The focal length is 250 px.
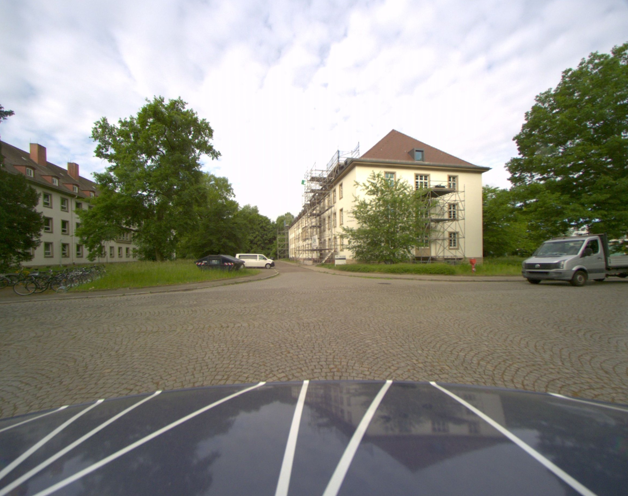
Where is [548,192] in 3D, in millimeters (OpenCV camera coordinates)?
(20285, -4775, 22175)

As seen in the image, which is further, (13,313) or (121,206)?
(121,206)

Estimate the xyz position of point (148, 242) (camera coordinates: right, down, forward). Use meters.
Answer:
(-23.42, -0.71, 34.09)

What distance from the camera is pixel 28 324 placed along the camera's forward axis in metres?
6.08

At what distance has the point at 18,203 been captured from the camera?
18.9m

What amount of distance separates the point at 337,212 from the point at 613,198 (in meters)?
25.1

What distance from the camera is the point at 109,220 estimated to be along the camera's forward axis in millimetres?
27840

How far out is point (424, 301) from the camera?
8911 mm

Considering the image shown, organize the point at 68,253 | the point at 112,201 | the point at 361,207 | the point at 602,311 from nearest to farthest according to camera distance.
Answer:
the point at 602,311
the point at 361,207
the point at 112,201
the point at 68,253

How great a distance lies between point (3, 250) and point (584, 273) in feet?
117

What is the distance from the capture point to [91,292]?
38.1ft

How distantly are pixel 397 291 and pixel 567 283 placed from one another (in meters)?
7.66

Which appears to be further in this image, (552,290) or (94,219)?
(94,219)

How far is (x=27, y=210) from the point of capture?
60.3ft

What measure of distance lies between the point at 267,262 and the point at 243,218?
31.7m

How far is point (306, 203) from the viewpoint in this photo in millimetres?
41740

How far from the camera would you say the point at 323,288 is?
12.5 meters

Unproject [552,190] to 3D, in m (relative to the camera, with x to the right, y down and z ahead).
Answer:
(20.72, -4.94, 22.33)

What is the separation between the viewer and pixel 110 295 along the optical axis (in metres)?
11.2

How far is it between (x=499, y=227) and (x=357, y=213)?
90.2ft

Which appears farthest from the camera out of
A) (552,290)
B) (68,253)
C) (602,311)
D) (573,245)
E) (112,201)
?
(68,253)

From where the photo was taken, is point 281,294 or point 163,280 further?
point 163,280

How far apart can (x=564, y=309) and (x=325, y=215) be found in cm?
3516
